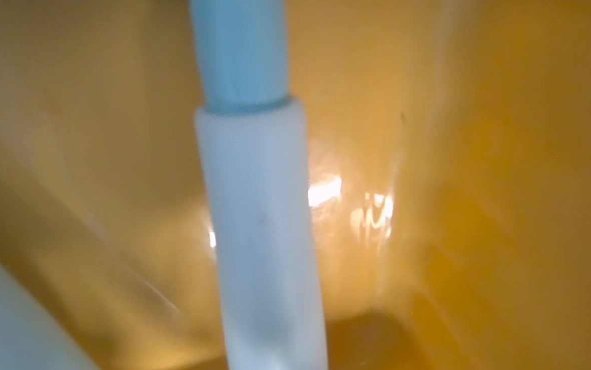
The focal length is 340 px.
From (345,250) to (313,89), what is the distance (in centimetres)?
4.1

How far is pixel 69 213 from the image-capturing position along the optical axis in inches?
2.73

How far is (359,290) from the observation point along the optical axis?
0.318 feet

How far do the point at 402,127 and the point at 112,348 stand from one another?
0.10 meters

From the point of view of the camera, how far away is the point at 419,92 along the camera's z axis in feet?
0.22

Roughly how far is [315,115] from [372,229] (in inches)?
1.33

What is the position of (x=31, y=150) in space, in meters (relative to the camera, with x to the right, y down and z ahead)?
(-0.049, -0.006, 0.061)

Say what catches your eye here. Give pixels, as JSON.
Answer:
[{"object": "yellow box", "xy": [537, 157]}]

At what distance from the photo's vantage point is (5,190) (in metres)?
0.06

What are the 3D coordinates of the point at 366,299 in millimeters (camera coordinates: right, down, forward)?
(21, 32, 100)

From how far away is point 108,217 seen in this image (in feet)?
0.23

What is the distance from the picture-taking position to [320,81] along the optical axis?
0.205 feet

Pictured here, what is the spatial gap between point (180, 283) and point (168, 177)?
0.03 m

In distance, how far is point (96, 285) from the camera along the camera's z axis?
0.266 ft

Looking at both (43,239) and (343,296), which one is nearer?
(43,239)

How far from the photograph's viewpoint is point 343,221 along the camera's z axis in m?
0.08

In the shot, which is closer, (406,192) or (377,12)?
(377,12)
